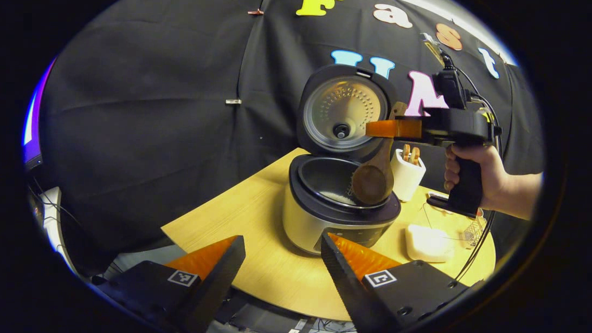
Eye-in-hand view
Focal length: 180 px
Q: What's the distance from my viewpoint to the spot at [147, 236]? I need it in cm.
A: Approximately 55.8 centimetres.
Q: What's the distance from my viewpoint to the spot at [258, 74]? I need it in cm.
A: Approximately 84.2 centimetres.
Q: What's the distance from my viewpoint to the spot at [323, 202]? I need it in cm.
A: Approximately 27.4 centimetres.
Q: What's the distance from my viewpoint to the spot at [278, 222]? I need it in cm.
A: Approximately 39.7 centimetres.
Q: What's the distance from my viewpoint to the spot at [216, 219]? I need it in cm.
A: Approximately 36.2 centimetres.
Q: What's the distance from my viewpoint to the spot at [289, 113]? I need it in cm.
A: Approximately 88.7 centimetres.
